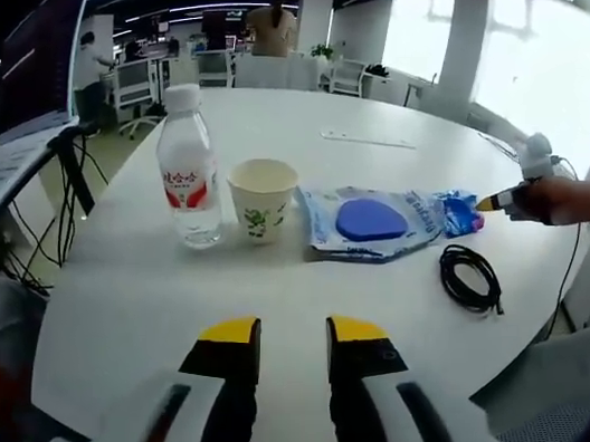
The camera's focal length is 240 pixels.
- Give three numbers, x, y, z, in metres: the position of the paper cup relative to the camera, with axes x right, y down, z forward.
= (-0.036, -0.038, 0.271)
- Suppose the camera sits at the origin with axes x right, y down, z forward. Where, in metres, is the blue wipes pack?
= (0.090, 0.013, 0.303)
